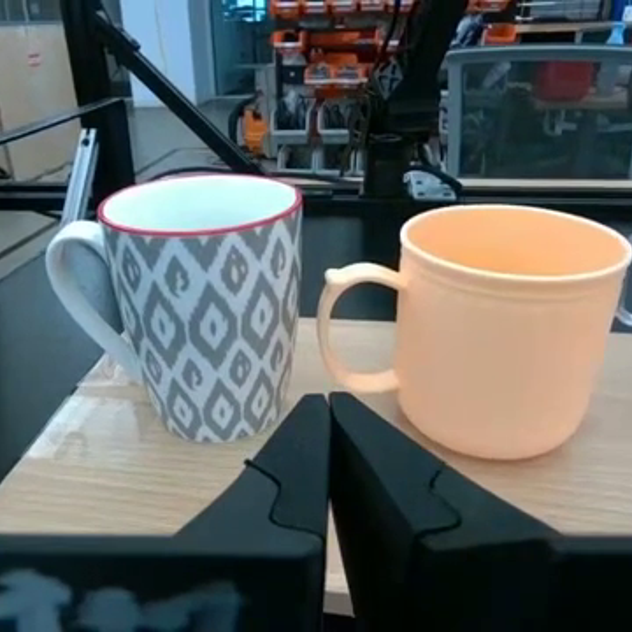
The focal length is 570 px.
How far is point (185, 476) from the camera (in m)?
0.24
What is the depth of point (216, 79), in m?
4.89
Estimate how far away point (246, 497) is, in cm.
6.5
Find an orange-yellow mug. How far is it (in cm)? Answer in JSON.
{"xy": [506, 281], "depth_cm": 19.1}
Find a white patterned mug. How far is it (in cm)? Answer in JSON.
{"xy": [193, 237], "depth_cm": 20.1}
